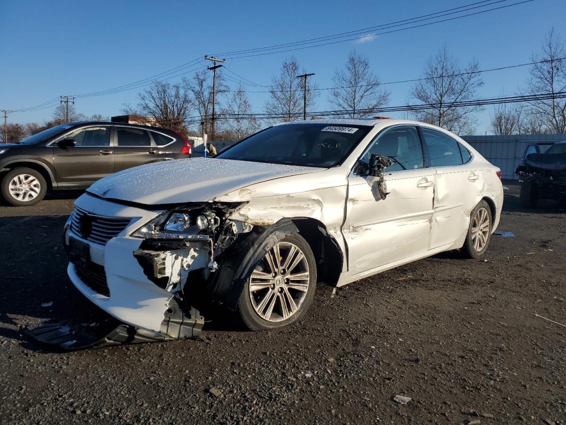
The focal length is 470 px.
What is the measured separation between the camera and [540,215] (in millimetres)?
10148

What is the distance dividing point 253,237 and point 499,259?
410 cm

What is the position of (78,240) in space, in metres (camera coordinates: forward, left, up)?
(3.36, 1.46, -0.20)

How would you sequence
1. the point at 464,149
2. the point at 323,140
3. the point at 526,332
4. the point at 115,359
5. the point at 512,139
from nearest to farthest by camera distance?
the point at 115,359, the point at 526,332, the point at 323,140, the point at 464,149, the point at 512,139

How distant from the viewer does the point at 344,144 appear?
14.0 ft

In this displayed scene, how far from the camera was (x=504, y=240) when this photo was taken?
7262mm

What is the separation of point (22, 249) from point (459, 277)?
491 centimetres

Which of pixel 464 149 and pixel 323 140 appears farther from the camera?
pixel 464 149

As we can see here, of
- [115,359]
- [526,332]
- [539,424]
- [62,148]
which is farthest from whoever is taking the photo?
[62,148]

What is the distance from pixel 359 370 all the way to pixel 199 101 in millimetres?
55610

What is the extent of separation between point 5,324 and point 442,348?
3.08m

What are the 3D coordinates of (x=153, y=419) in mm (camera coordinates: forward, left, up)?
(2311, 635, -1017)

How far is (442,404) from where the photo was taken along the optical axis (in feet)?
8.43

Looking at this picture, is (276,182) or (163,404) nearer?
(163,404)

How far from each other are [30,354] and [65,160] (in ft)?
23.4

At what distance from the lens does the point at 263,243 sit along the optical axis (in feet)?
10.5

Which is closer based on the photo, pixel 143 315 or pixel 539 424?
pixel 539 424

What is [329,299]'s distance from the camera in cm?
418

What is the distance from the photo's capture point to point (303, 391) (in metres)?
2.63

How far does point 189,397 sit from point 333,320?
4.90ft

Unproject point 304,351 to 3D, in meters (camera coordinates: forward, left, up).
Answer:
(3.13, -0.14, -0.92)

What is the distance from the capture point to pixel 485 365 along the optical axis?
3.05 m

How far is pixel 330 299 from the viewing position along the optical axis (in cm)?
418
